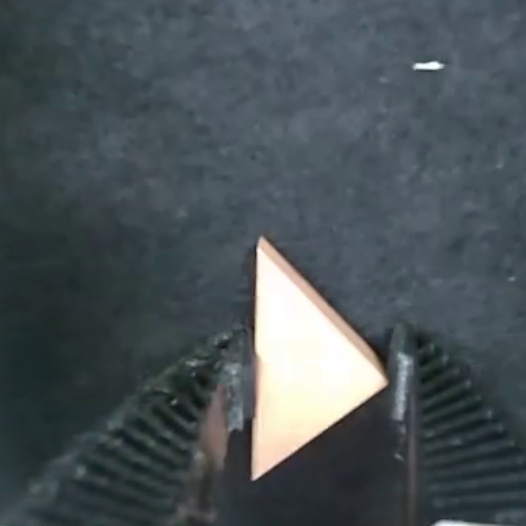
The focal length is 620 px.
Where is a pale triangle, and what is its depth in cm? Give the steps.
Position in the image: (302, 358)
Endpoints: (255, 358), (379, 361)
Size in the image = √((379 − 255)² + (361 − 358)²) = 124 px
Actual size ≈ 2.6 cm
Distance = focal length × actual size ÷ size in the image = 620 × 2.6 ÷ 124 = 13.0 cm
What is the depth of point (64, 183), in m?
0.12
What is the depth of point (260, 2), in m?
0.11
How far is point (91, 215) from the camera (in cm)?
12.3
